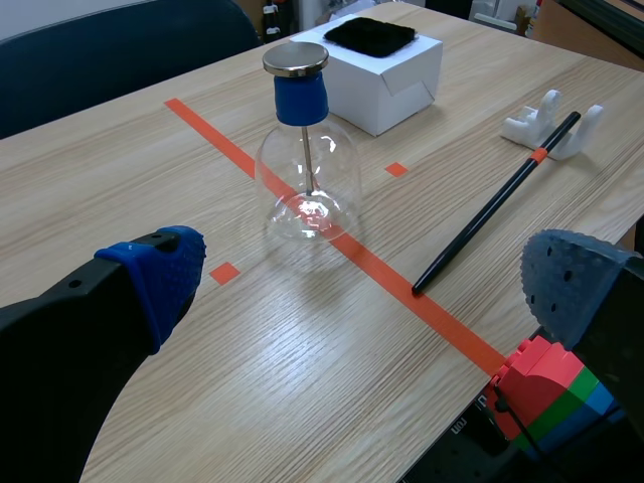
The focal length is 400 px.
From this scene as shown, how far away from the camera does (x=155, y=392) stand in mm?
272

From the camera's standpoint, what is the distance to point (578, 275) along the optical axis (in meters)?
0.088

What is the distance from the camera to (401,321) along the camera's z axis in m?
0.303

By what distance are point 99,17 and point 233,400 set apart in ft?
2.029

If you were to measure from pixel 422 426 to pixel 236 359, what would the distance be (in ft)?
0.443

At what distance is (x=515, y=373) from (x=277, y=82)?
0.249m

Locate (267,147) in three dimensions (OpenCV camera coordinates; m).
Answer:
(-0.047, -0.082, 0.321)

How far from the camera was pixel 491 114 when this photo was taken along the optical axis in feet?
1.645

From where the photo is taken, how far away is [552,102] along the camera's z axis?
1.362 ft

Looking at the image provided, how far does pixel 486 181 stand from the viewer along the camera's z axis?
41.2cm

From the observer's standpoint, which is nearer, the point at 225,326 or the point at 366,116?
the point at 225,326

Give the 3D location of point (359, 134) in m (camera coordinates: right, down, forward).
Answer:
(0.041, -0.139, 0.480)

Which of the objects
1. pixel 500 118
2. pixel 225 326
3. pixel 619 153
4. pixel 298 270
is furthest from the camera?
pixel 500 118

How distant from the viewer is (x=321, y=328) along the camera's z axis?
30.2 centimetres

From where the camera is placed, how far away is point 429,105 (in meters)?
0.519

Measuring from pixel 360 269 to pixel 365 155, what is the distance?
0.167 m

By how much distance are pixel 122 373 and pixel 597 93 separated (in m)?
0.651

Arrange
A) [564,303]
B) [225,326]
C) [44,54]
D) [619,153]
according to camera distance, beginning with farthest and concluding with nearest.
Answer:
[44,54]
[619,153]
[225,326]
[564,303]

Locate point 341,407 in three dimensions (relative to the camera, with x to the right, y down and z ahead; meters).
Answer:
(0.011, 0.105, 0.261)

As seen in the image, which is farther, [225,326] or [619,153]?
[619,153]

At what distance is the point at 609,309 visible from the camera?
81mm

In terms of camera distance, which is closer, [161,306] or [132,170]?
[161,306]

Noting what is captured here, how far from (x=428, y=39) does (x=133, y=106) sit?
1.310ft
